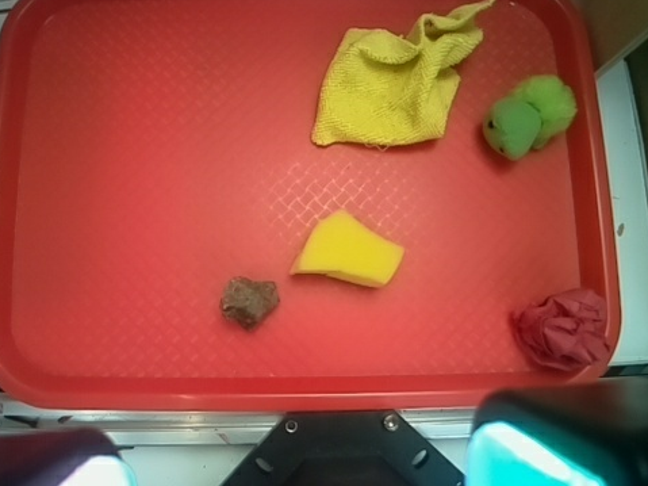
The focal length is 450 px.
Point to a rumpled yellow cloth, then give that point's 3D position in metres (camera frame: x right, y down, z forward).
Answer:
(395, 79), at (0.046, -0.106, 0.296)

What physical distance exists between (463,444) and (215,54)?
0.31 meters

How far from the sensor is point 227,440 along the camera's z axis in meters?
0.27

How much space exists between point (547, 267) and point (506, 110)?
0.11m

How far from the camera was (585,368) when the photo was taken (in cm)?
27.7

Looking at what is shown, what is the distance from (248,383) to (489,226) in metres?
0.19

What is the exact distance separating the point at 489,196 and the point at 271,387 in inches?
7.53

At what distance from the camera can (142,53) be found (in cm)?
30.6

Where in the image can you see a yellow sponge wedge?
(348, 251)

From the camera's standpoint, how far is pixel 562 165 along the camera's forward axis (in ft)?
1.03

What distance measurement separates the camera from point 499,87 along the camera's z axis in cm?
32.1

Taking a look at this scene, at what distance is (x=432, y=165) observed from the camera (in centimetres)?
30.7

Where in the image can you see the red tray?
[140,148]

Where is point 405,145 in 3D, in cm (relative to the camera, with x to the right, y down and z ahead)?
(5.5, -6.6, 30.8)

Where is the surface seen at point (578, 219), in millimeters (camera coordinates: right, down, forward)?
(174, -16, 307)

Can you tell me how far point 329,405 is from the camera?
0.868 ft

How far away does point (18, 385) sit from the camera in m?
0.26

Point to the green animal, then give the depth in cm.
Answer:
(530,117), 28.4 cm
